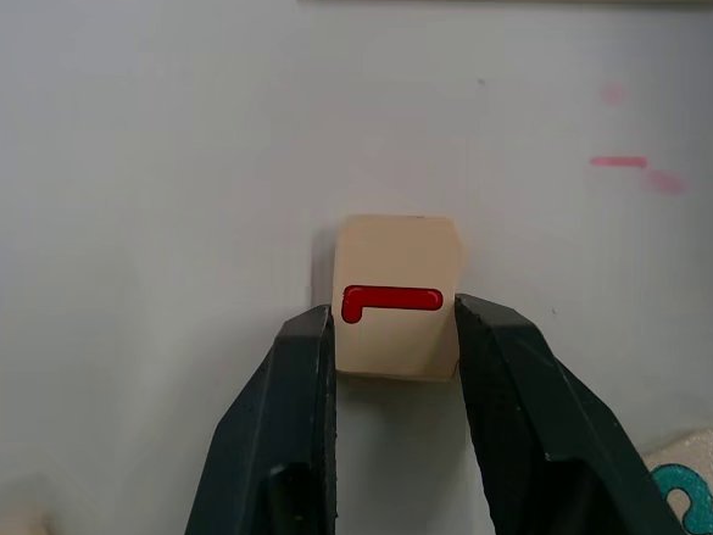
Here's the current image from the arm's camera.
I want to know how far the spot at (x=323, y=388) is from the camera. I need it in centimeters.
Around 7.0 centimeters.

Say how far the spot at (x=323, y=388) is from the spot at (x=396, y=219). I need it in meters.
That's roughly 0.044 meters.

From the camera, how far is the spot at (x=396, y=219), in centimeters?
Roughly 10.2 centimeters.

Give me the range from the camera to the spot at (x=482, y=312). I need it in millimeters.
The spot at (x=482, y=312) sits about 86 millimeters away.

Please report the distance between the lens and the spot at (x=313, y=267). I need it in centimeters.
Close to 11.0 centimeters.

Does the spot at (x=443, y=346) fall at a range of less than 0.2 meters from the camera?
Yes

